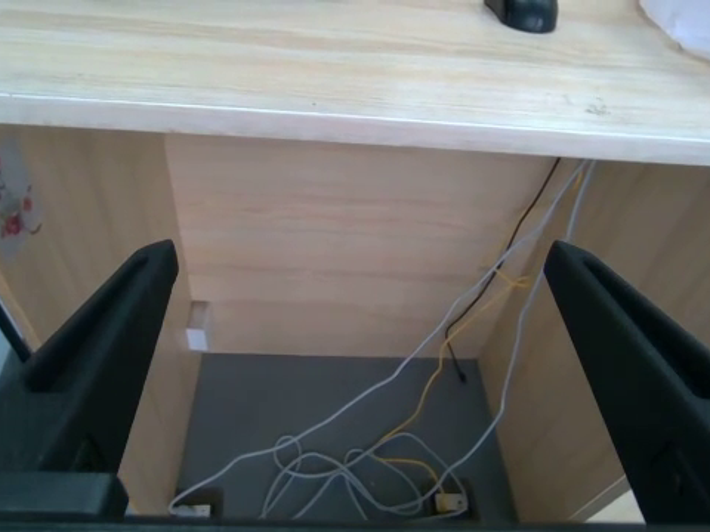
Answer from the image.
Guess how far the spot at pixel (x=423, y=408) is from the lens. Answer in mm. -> 1213 mm
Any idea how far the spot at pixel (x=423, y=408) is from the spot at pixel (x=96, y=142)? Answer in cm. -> 95.1 cm
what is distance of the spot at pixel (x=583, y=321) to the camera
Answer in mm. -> 122 mm
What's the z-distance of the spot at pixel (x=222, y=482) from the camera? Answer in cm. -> 104.2 cm
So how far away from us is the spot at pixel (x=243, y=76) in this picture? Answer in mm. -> 320 mm
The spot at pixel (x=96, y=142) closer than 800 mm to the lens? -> yes
